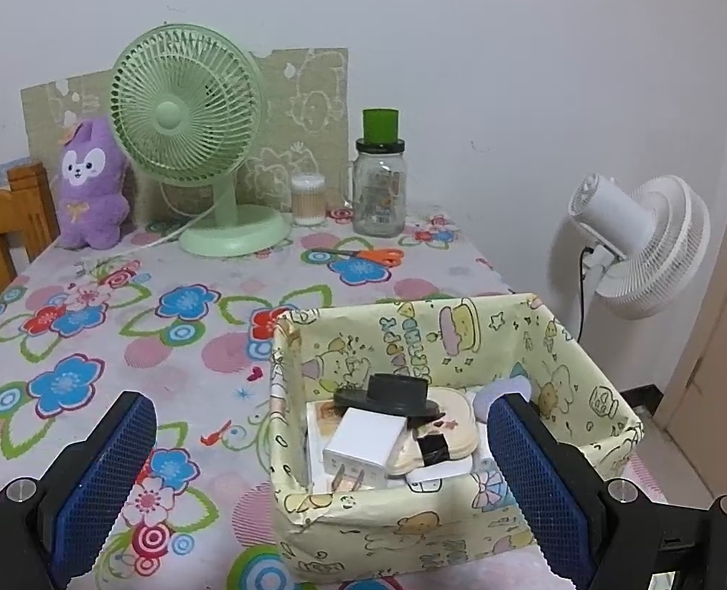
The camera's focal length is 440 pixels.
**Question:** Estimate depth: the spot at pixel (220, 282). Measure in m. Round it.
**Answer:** 0.53

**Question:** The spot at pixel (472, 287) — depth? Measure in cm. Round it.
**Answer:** 53

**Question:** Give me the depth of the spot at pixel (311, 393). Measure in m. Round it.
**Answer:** 0.32

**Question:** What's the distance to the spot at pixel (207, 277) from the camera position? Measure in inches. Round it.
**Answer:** 21

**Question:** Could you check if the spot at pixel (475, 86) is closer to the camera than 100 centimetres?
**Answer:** Yes.

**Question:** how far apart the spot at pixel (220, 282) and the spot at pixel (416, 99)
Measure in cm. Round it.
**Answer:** 45

